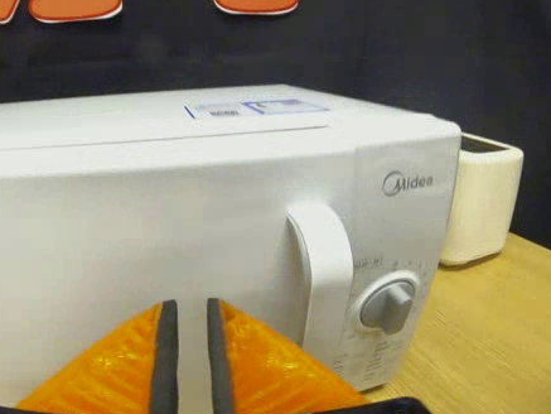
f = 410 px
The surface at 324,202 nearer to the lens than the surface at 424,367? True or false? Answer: True.
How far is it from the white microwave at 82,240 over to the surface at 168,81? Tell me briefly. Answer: 52 centimeters or so.
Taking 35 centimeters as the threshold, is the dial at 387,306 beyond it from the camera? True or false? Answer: False.
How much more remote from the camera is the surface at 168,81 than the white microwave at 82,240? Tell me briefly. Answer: 45 centimeters farther.
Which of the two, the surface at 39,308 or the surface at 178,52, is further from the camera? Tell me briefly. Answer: Farther: the surface at 178,52
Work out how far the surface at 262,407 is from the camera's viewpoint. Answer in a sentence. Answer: The surface at 262,407 sits about 10 centimeters away.
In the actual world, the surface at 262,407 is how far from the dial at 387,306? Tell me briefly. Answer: Straight line: 15 centimeters.
